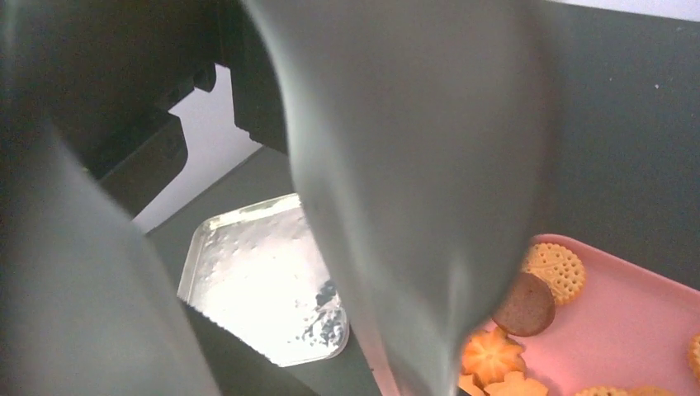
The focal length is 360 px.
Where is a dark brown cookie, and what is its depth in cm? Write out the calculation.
Pixel: (523, 317)
Edges: (512, 334), (546, 283)
Apparent span = √((546 − 512)² + (334 − 283)²) = 61 px
True span ≈ 4.2 cm
Depth = focal length × true span ÷ apparent span = 360 × 4.2 ÷ 61 = 24.8 cm
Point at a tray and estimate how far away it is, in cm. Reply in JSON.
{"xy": [613, 342], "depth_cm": 23.1}
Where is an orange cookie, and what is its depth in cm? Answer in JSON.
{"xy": [552, 263], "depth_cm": 26.3}
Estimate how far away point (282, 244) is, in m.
0.38
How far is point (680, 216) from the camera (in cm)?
26.6
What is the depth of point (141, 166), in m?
0.09
